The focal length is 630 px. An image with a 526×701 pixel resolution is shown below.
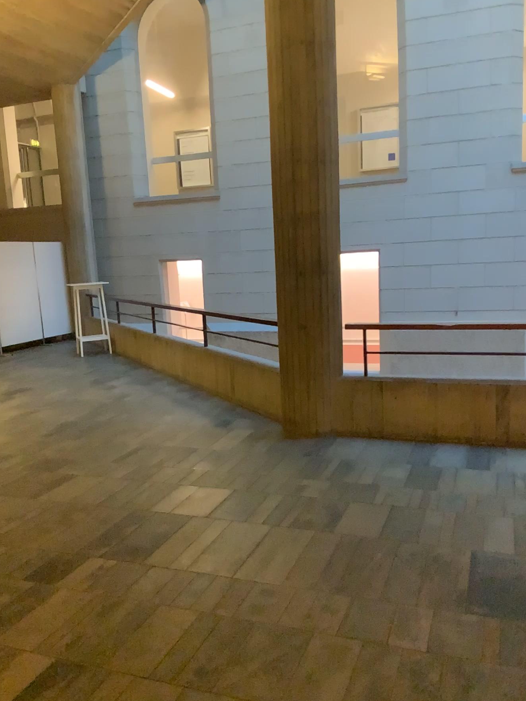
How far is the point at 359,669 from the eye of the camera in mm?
2308

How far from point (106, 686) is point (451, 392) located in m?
3.53

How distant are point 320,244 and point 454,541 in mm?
2552

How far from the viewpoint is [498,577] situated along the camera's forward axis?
2892 millimetres

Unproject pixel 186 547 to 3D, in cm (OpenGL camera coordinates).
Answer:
(-40, -103, -332)

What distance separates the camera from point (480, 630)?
250 centimetres

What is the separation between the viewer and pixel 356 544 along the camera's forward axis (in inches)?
129

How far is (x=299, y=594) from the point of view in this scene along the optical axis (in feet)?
9.24

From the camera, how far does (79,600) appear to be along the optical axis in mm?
2843

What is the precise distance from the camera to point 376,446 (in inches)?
192

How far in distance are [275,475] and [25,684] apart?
226 centimetres

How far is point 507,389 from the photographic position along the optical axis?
485 cm

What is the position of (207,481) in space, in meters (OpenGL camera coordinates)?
(-0.38, -0.88, -4.25)

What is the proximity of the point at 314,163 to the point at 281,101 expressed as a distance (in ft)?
1.97

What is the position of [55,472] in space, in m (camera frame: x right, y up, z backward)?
(-1.49, -0.88, -4.53)

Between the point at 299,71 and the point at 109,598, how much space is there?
395 cm

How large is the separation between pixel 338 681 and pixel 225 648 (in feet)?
1.52

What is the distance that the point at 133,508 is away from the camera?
3845mm
